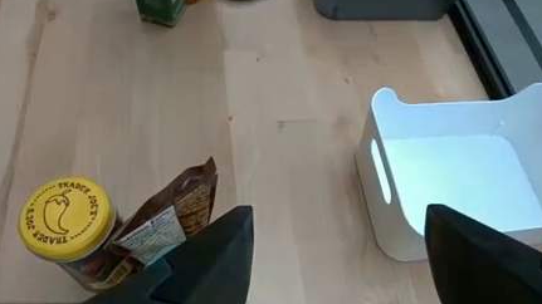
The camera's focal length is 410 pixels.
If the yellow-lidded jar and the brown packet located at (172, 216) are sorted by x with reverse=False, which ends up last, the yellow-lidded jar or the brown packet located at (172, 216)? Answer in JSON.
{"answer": "the brown packet"}

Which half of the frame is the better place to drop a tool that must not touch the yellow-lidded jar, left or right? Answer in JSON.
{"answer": "right"}

